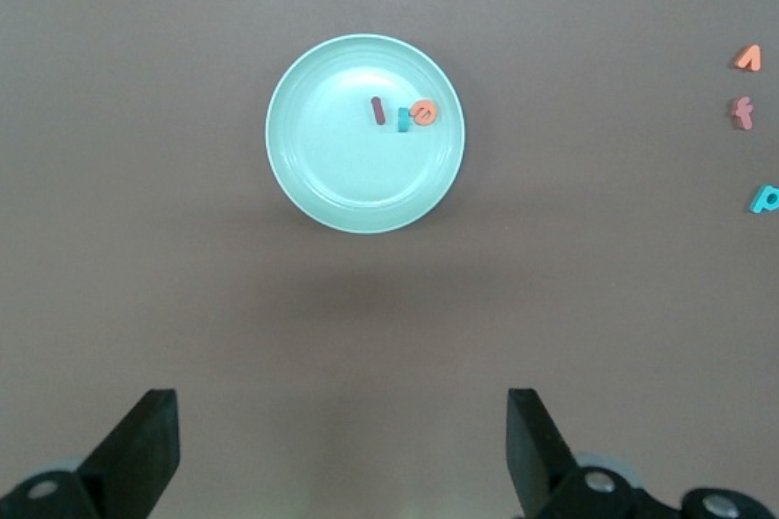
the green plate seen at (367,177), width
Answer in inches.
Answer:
7.7
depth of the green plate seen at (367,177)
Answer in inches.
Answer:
22.7
